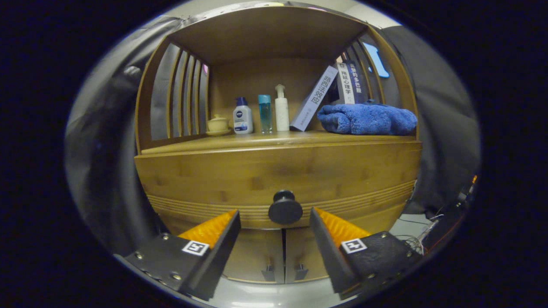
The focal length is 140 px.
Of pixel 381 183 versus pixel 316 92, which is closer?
pixel 381 183

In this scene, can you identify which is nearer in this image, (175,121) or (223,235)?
(223,235)

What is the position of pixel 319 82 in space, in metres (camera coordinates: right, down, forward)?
(0.123, -0.230, 0.335)

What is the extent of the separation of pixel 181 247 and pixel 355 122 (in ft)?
0.831

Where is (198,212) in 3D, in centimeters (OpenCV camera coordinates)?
(-12.8, 11.2, 19.7)

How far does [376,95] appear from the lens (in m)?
0.279

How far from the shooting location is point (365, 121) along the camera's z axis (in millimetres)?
181

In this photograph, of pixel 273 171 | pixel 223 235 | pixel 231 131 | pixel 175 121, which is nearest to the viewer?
pixel 223 235

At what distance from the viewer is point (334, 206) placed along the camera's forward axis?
0.190 m

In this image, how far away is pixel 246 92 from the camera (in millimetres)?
500

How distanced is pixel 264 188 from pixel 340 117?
0.171 meters

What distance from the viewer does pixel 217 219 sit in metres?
0.113

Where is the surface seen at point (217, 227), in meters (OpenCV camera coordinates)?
(-0.048, 0.071, 0.099)

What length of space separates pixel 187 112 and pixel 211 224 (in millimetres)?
405

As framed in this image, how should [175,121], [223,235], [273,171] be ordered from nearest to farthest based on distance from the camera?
[223,235] → [273,171] → [175,121]

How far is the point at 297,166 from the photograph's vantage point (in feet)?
0.595

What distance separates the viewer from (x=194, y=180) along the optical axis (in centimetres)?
18.7

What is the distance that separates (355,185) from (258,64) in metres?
0.588

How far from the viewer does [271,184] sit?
18.6cm

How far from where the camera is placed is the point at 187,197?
19.3cm

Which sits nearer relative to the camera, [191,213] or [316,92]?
[191,213]

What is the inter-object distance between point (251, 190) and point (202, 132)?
386 millimetres

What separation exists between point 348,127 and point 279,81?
1.351 ft
